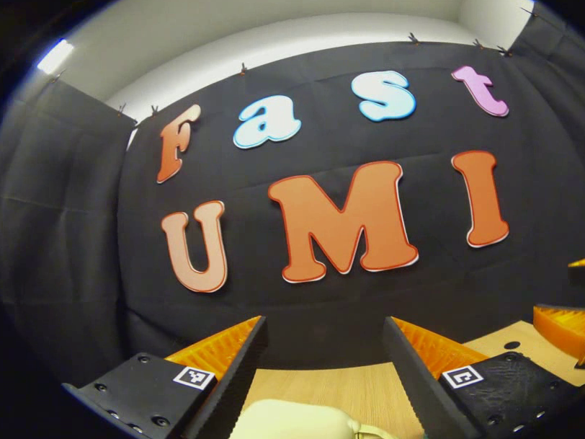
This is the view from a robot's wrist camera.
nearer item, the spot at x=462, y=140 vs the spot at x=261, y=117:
The spot at x=462, y=140
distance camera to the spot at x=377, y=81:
64.7 cm
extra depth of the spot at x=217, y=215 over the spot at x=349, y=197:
10.0 cm
